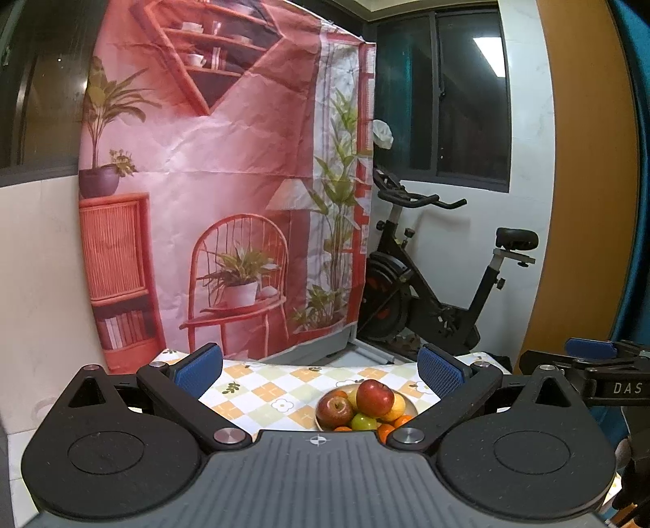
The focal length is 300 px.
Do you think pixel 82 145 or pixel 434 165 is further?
pixel 434 165

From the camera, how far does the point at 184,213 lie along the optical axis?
33.66 inches

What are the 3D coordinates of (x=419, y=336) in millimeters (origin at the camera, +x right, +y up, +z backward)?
(541, -327, -1541)

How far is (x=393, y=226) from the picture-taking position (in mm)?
1523

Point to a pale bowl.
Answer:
[410, 403]

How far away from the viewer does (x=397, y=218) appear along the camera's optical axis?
4.938 feet

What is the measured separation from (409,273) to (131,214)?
4.127 ft

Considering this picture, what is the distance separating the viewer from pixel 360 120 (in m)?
1.30

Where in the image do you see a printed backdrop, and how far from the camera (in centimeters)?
[228,183], 93.5 centimeters

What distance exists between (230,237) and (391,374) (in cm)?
67.1

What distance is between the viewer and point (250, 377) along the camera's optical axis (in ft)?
2.15

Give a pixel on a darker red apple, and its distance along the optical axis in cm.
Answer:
[334,410], 48.8 cm

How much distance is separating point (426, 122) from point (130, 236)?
1.75 m

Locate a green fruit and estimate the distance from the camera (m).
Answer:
[362,423], 0.470 m

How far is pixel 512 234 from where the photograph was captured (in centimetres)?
101.4

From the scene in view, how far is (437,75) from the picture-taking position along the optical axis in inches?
58.73

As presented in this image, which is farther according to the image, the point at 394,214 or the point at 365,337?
the point at 365,337

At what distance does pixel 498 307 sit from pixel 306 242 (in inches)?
42.71

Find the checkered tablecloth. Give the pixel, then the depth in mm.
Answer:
[276,390], 615 mm

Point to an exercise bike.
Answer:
(424, 314)

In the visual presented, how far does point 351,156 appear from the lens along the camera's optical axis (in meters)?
1.31

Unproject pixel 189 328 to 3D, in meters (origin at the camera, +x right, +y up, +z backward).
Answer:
(-0.440, -0.183, -0.957)

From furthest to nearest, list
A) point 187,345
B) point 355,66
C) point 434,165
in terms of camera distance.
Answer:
point 434,165, point 355,66, point 187,345
